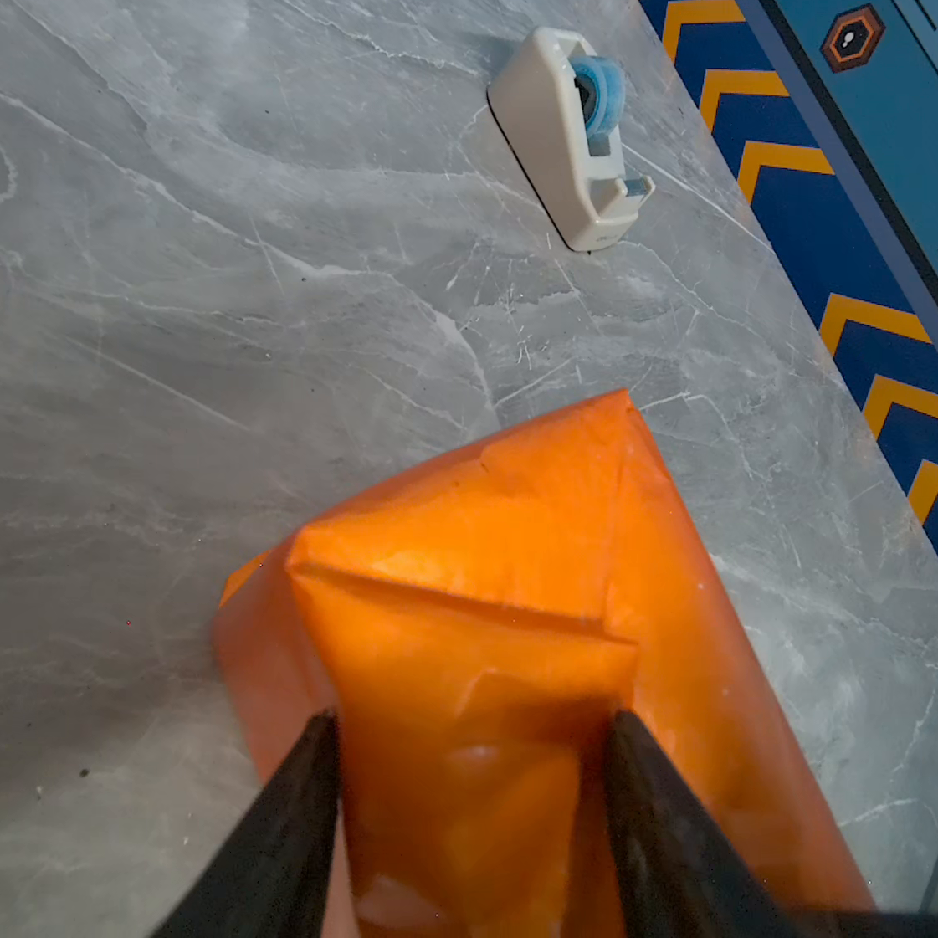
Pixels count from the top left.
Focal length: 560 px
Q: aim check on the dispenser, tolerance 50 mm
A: Nope
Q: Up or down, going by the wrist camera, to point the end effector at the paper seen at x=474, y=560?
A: Up
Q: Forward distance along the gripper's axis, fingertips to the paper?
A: 10 mm
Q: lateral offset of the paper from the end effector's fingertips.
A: 1 mm to the right
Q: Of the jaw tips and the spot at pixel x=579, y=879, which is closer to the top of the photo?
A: The jaw tips
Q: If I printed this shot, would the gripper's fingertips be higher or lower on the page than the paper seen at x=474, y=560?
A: Lower
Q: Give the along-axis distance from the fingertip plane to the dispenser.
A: 304 mm
